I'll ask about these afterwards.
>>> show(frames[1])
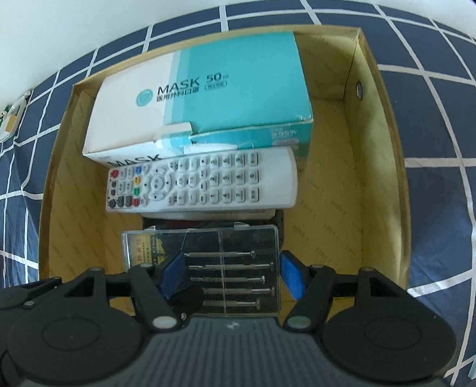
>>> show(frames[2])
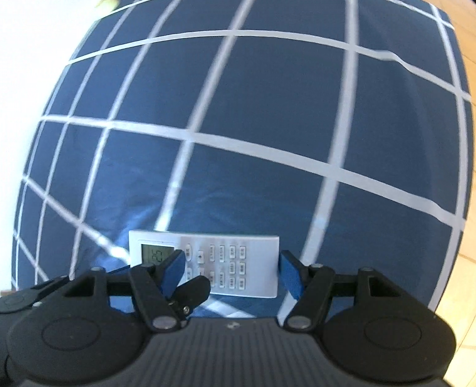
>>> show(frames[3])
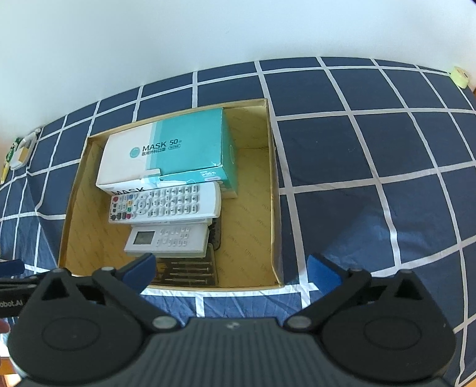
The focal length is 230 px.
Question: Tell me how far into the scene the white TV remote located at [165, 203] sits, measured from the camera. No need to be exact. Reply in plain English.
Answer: I'd estimate 299 mm.

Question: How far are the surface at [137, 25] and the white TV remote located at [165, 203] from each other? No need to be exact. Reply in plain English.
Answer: About 429 mm apart.

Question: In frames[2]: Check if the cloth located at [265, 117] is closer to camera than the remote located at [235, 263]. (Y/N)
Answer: N

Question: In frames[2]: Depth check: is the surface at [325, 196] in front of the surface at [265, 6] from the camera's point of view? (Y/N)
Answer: Y

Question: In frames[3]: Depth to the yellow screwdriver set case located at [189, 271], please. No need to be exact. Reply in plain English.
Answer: It's roughly 318 mm from the lens.

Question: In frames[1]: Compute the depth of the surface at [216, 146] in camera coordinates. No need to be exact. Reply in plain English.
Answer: 175 mm.

